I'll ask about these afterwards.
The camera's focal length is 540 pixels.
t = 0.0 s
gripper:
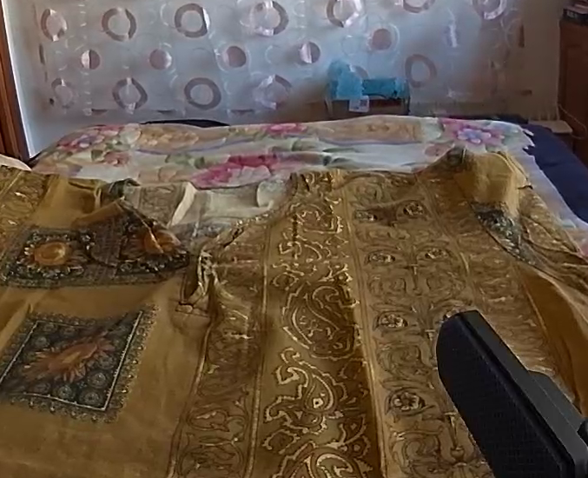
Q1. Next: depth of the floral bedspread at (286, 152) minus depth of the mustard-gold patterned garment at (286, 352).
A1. The floral bedspread at (286, 152) sits 3 feet further back.

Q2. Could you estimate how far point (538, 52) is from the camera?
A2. Around 6 feet.

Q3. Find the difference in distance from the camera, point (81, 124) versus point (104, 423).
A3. Point (81, 124) is 6 feet farther back.

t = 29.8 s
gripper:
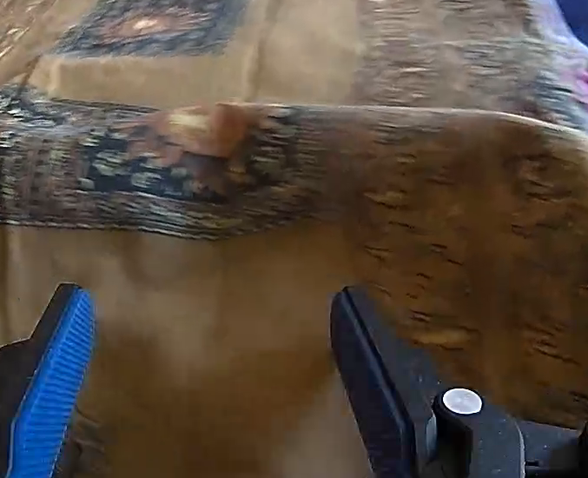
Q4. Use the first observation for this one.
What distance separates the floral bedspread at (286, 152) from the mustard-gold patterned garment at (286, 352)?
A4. Approximately 3 feet.

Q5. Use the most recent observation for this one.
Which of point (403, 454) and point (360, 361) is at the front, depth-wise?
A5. Point (403, 454), by the look of it.

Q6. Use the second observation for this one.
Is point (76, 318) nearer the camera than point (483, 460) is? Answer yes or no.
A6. no

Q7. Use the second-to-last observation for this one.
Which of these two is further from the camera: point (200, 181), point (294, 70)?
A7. Point (294, 70), it's more distant.

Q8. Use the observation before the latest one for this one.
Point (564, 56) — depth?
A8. Roughly 6 feet from the viewpoint.

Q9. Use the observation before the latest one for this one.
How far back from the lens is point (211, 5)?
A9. Around 6 feet.

